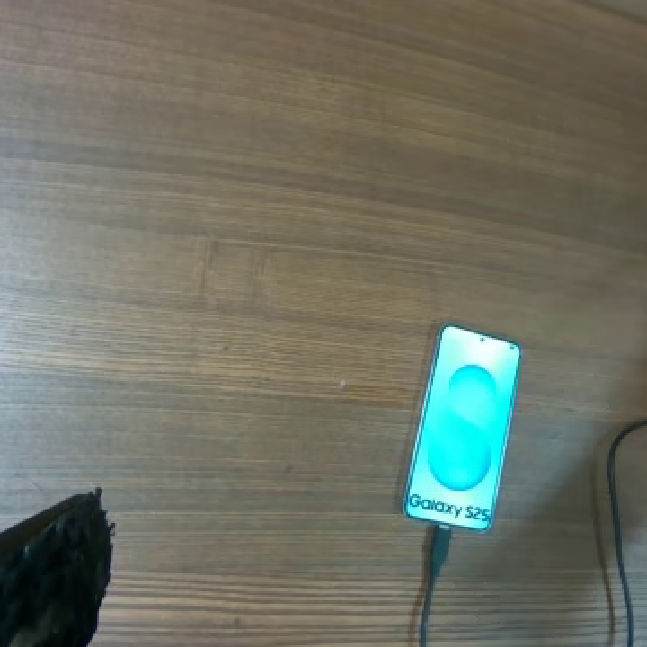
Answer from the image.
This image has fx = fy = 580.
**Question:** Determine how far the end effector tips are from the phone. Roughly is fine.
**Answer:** 355 mm

